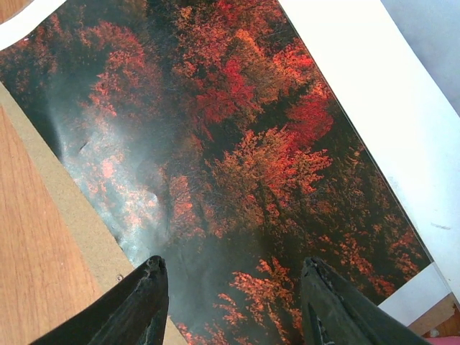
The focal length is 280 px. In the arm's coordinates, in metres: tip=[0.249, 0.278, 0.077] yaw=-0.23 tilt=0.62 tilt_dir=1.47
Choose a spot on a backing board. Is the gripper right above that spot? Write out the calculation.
Backing board: pixel (65, 215)
Spot straight below the gripper: (244, 244)
Error right in the image ≈ -0.114 m
Error up in the image ≈ 0.016 m
Image right, in the arm's axes = (cos(yaw), sin(yaw)) = (cos(-0.23), sin(-0.23)) = (0.974, -0.228)
Image up, in the arm's axes = (-sin(yaw), cos(yaw)) = (0.228, 0.974)
Move = error right × image right + error up × image up = -0.114 × (0.974, -0.228) + 0.016 × (0.228, 0.974) = (-0.107, 0.042) m
Target = tip + move = (0.249, 0.278) + (-0.107, 0.042) = (0.142, 0.320) m
Length of the move = √((-0.107)² + 0.042²) = 0.115 m
Lined up (within 0.02 m)? 0.115 ≥ 0.02, so no
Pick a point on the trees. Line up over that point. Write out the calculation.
Trees: pixel (269, 169)
Spot straight below the gripper: (244, 244)
Error right in the image ≈ 0.014 m
Error up in the image ≈ 0.041 m
Image right, in the arm's axes = (cos(yaw), sin(yaw)) = (cos(-0.23), sin(-0.23)) = (0.974, -0.228)
Image up, in the arm's axes = (-sin(yaw), cos(yaw)) = (0.228, 0.974)
Move = error right × image right + error up × image up = 0.014 × (0.974, -0.228) + 0.041 × (0.228, 0.974) = (0.023, 0.037) m
Target = tip + move = (0.249, 0.278) + (0.023, 0.037) = (0.272, 0.315) m
Length of the move = √(0.023² + 0.037²) = 0.044 m
Lined up before the move (within 0.02 m)? 0.044 ≥ 0.02, so no
